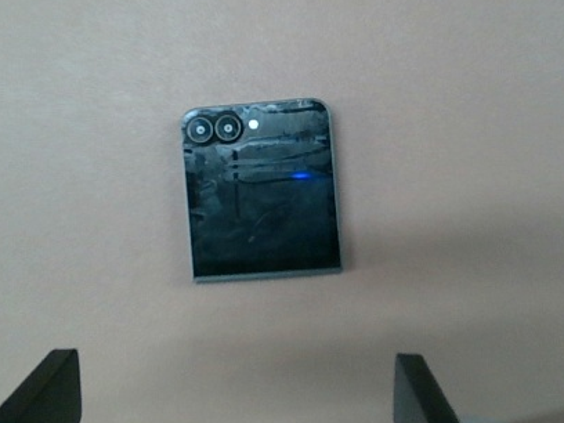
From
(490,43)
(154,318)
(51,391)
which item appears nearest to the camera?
(51,391)

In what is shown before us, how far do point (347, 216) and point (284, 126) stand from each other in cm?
5.3

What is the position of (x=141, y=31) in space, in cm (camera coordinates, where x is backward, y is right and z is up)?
(-25.8, -6.9, 8.9)

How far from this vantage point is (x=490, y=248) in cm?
26.0

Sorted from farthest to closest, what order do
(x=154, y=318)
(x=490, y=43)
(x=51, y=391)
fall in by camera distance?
(x=154, y=318) → (x=490, y=43) → (x=51, y=391)

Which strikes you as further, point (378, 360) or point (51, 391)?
point (378, 360)

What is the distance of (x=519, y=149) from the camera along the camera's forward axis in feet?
0.835

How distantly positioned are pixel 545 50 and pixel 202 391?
236 mm

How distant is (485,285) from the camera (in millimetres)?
262

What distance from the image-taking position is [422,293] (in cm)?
26.3

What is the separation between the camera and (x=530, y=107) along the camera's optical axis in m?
0.252

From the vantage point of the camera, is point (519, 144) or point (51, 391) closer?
point (51, 391)

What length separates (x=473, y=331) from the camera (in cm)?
26.4

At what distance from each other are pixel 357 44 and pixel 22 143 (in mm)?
174

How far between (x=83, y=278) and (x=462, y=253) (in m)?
0.188

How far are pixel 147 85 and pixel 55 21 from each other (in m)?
0.057

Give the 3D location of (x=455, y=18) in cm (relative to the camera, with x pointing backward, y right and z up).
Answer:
(-25.0, 8.3, 9.2)

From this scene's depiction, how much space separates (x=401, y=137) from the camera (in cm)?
25.7

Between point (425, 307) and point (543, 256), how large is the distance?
6.2 centimetres

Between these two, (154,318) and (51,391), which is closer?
(51,391)

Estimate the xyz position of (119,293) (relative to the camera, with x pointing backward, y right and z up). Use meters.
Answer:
(-0.271, -0.081, -0.041)

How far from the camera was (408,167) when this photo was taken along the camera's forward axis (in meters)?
0.258

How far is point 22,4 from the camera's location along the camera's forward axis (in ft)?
0.850
